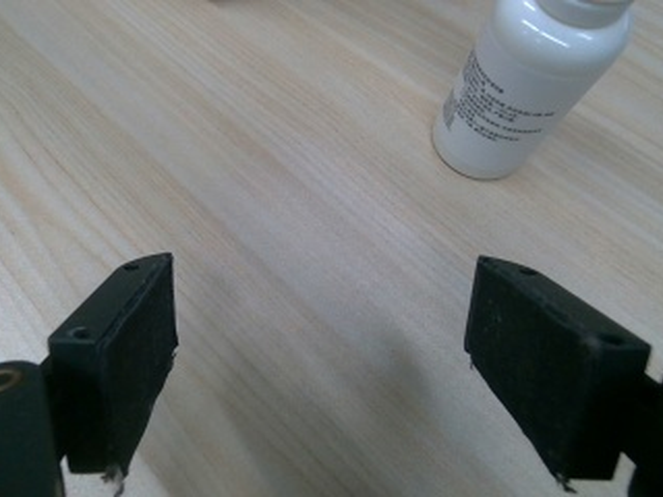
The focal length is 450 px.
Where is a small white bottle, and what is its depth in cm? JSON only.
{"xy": [550, 44], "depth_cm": 10.0}
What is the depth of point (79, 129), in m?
0.149
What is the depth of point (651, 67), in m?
0.166
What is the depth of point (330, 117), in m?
0.153
